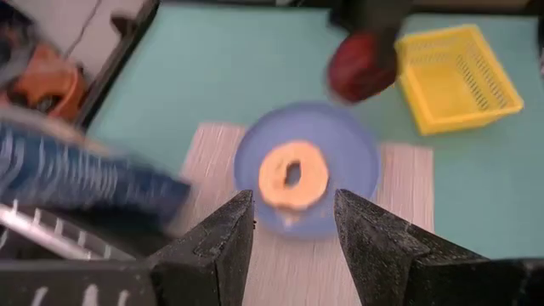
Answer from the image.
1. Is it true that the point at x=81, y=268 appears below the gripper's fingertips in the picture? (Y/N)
Y
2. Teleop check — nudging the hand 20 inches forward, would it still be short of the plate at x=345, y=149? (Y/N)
N
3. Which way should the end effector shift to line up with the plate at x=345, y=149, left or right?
right
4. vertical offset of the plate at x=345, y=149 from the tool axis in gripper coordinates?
down: 2.7 inches
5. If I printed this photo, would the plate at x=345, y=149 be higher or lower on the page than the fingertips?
higher
